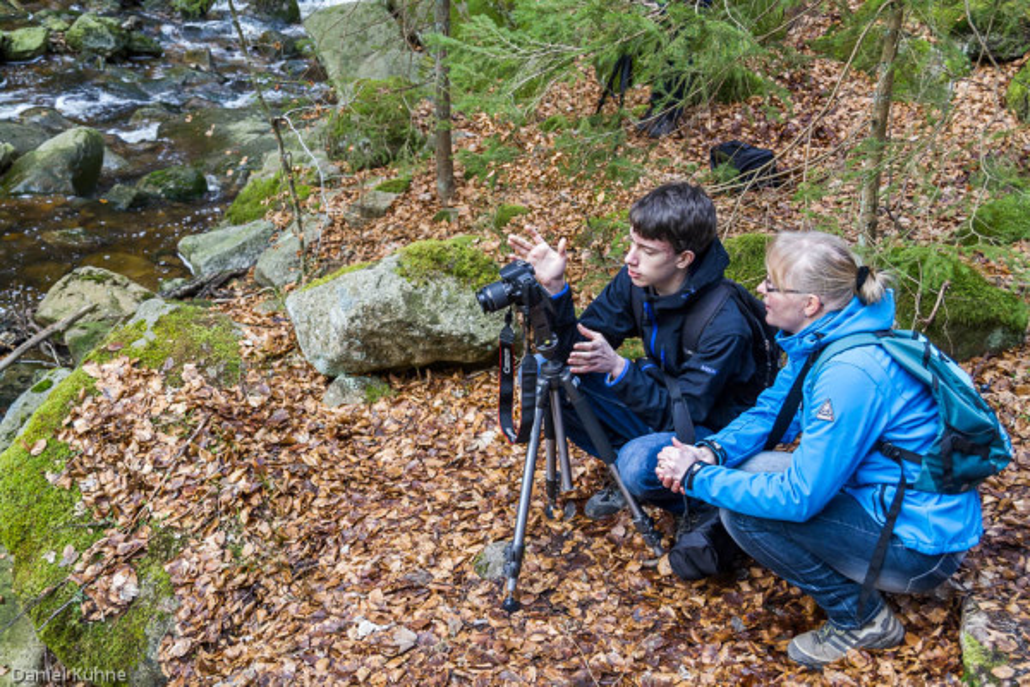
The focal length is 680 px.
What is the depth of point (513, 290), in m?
3.160
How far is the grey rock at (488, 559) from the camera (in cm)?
388.1
